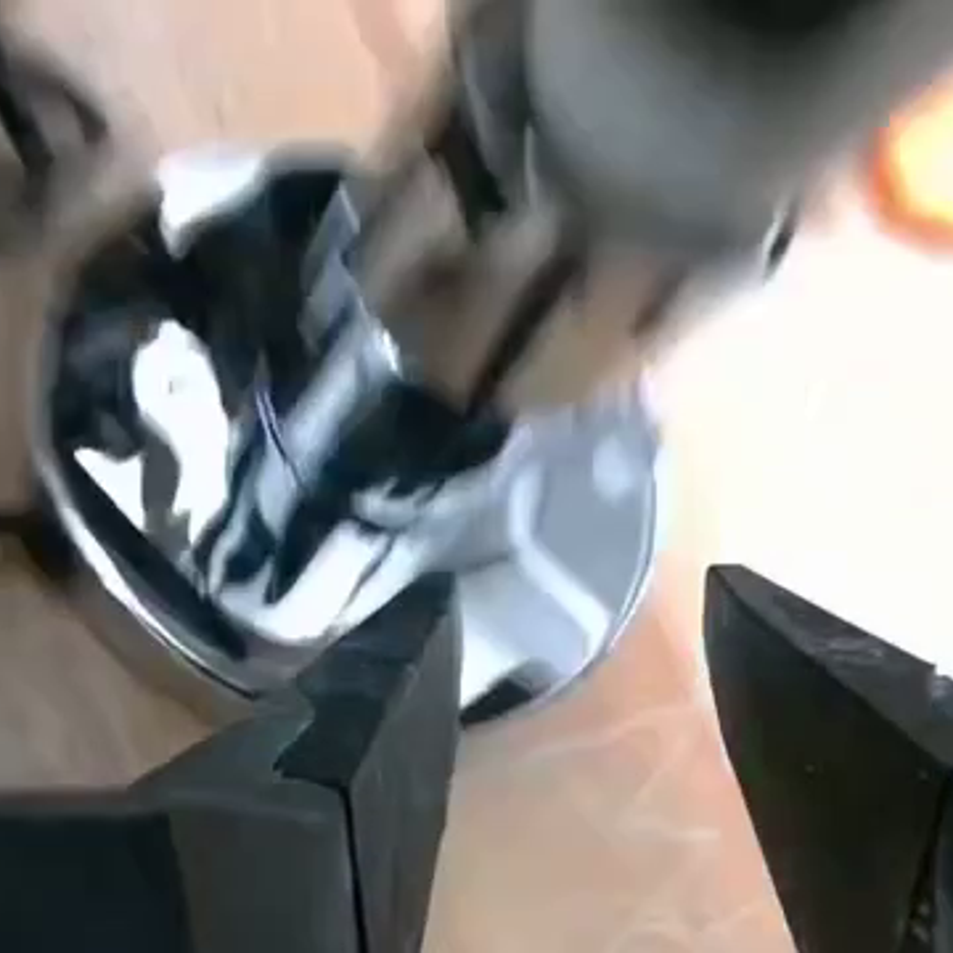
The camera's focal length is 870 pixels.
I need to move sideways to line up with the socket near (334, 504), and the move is 0.04 m to the left.
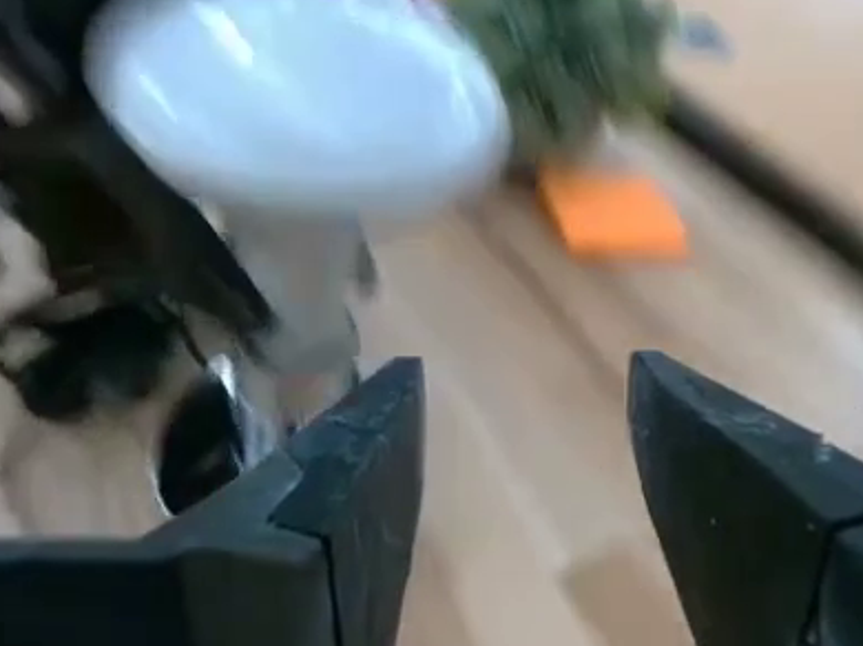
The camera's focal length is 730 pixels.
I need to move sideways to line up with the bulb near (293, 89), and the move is 0.05 m to the left.
